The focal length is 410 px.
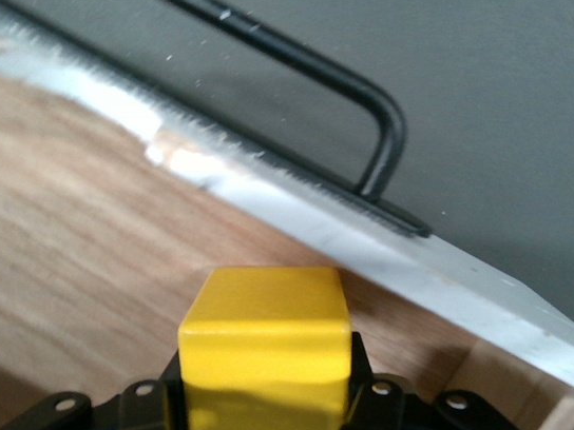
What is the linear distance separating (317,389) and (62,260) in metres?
0.118

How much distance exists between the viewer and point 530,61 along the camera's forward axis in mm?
249

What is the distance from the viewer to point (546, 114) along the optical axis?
0.256 metres

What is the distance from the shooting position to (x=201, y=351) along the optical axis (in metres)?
0.118

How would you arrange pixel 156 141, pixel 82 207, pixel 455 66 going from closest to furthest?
1. pixel 156 141
2. pixel 82 207
3. pixel 455 66

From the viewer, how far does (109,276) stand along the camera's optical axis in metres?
0.170

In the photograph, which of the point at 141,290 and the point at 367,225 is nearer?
the point at 367,225

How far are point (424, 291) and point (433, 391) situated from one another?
0.333 feet

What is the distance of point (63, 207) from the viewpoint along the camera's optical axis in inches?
6.46

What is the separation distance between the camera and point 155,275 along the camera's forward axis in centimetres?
16.9

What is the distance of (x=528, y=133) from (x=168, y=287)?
23.8 cm

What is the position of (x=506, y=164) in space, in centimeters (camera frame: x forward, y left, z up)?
(26.5, -14.5, 3.3)

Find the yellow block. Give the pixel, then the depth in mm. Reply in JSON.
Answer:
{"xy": [265, 353], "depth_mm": 117}

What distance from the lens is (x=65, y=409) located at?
0.351ft

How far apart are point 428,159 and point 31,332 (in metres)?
0.241

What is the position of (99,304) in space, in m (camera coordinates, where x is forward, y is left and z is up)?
(0.173, 0.079, -0.038)

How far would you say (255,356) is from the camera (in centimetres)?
11.8

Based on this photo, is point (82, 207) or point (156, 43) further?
point (156, 43)
